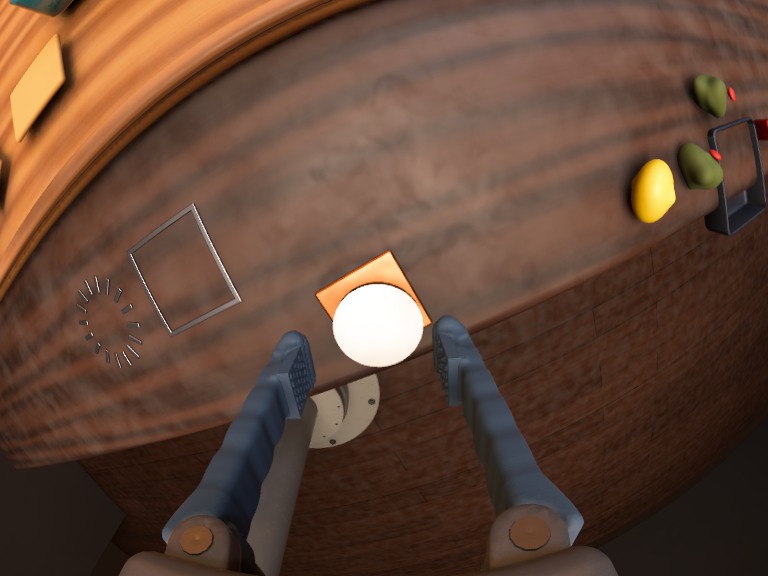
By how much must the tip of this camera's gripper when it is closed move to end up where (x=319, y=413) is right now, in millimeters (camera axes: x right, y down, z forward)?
(-198, 363, 818)

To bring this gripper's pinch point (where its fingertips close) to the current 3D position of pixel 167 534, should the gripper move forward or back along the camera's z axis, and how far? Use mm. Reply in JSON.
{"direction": "back", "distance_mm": 116}

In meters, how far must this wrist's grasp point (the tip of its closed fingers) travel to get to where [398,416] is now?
1.084

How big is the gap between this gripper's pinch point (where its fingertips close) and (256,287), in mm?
121

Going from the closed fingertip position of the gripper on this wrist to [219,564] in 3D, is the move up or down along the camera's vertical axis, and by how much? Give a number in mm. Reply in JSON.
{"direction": "down", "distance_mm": 26}

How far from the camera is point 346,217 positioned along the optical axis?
230mm

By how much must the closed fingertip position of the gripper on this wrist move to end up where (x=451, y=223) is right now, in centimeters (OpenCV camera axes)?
(5.4, -8.1, 5.8)

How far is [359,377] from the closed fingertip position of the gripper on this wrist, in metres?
0.106

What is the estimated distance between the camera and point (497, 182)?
0.223m

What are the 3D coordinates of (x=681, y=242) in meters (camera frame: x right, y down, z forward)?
(1.221, -0.187, 0.974)

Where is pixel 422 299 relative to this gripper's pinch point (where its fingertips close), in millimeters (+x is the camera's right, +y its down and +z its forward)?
(35, -26, 75)

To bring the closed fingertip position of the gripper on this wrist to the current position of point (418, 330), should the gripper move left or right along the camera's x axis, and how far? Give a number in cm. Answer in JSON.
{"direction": "right", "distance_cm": 3.2}

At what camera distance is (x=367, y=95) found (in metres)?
0.204

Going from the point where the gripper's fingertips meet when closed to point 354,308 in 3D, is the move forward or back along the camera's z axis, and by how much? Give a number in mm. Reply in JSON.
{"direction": "forward", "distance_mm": 64}

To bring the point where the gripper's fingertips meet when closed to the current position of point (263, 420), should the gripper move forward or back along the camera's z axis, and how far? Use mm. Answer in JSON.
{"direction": "back", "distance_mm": 61}

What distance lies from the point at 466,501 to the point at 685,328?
52.22 inches

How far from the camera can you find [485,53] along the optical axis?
0.635ft

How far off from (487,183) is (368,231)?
0.093 m

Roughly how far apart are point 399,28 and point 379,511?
170.3 centimetres

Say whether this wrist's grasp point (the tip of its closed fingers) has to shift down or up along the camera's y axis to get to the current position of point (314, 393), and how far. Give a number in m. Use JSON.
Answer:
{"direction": "down", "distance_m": 0.057}
